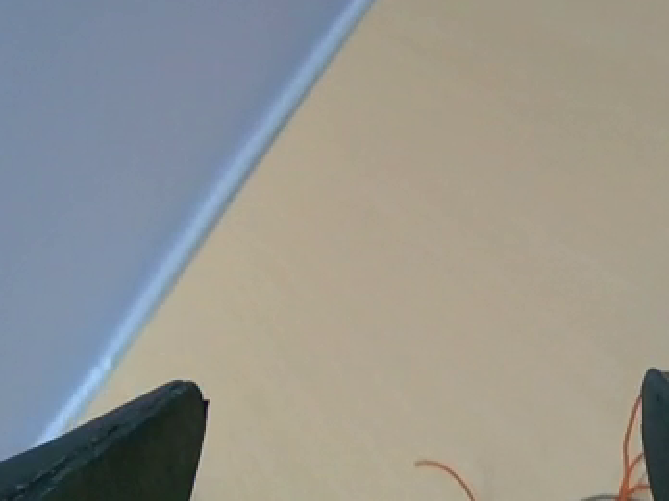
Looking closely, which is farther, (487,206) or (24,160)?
(24,160)

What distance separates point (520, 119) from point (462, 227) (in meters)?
0.076

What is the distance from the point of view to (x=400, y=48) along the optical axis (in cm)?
58.3

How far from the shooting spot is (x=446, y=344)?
431 mm

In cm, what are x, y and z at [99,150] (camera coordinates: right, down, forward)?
(-18.1, -7.7, 62.9)

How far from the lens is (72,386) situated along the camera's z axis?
2.359ft

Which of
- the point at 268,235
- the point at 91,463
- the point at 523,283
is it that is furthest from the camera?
the point at 268,235

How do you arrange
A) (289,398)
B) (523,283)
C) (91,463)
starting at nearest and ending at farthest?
(91,463)
(523,283)
(289,398)

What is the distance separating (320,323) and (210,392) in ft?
0.371

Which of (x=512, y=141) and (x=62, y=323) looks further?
(x=62, y=323)

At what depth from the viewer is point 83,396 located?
713 mm

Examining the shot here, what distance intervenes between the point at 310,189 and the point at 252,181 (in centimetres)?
8.0

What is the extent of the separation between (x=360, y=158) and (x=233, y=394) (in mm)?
193

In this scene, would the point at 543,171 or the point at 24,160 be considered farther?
the point at 24,160

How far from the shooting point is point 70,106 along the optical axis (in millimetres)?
604

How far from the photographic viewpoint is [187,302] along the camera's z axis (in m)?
0.646

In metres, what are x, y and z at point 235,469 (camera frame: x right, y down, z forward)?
(-0.066, 0.148, 0.518)

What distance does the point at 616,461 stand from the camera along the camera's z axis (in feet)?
1.083

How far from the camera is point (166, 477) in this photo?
0.133m

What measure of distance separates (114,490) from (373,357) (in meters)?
0.361

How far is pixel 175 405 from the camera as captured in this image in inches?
5.44

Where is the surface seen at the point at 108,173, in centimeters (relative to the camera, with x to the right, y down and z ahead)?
(-17.7, -6.0, 64.1)

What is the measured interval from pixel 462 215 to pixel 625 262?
0.120m
